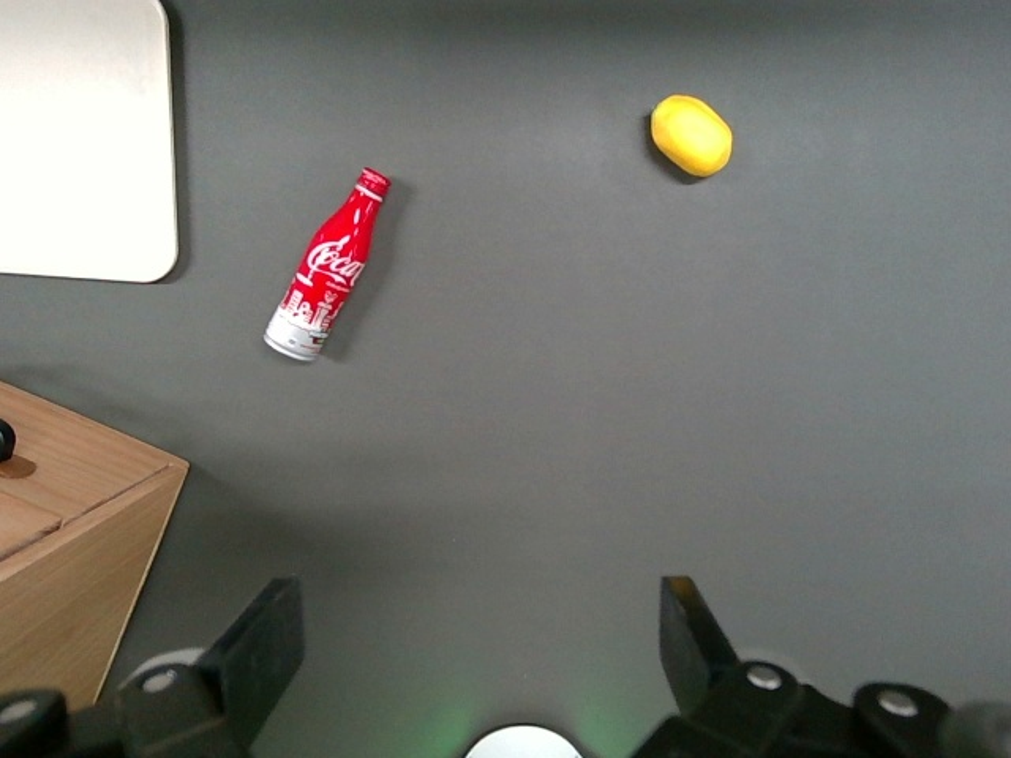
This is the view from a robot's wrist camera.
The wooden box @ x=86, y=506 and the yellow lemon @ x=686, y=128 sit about 60 cm from each other.
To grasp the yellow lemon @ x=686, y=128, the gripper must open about 5 cm.
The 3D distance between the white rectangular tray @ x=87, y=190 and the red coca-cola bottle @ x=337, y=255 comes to 26 cm.
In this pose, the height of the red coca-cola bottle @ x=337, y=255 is 5 cm.
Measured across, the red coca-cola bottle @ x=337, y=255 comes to 5 cm.
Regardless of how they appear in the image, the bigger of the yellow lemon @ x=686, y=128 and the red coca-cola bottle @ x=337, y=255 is the red coca-cola bottle.
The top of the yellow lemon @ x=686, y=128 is 4 cm above the table.
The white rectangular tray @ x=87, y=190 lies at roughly 57 cm from the camera.
